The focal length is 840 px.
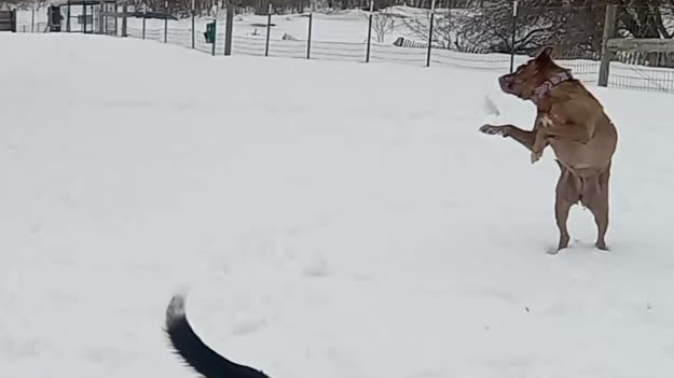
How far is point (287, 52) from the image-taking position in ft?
87.1

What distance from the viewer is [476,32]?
2810 centimetres

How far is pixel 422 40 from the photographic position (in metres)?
33.3

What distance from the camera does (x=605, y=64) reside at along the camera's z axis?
53.8ft

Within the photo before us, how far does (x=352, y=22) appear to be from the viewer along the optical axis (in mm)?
46461

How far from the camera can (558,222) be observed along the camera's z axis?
592cm

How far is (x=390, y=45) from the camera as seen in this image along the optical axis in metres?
29.4

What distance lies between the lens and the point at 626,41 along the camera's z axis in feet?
50.3

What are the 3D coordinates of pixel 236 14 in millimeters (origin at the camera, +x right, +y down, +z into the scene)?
(-6848, -11831, 56238)

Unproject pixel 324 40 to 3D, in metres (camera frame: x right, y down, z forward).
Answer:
(-0.62, -6.24, 35.38)

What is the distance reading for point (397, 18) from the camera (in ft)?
136
